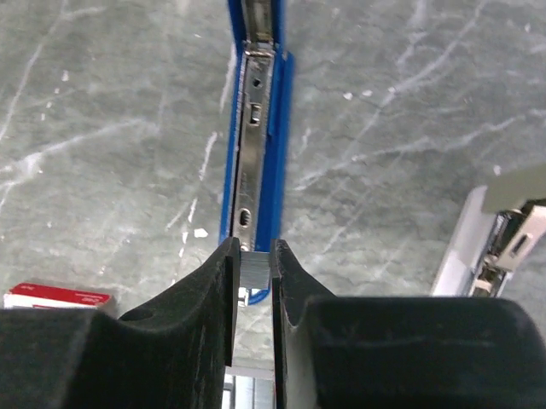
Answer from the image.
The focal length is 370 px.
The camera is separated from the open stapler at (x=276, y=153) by 21.3 cm.
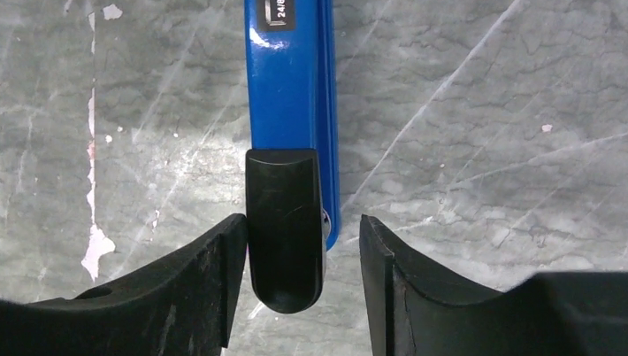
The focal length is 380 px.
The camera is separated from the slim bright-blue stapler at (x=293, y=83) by 13.0 cm.
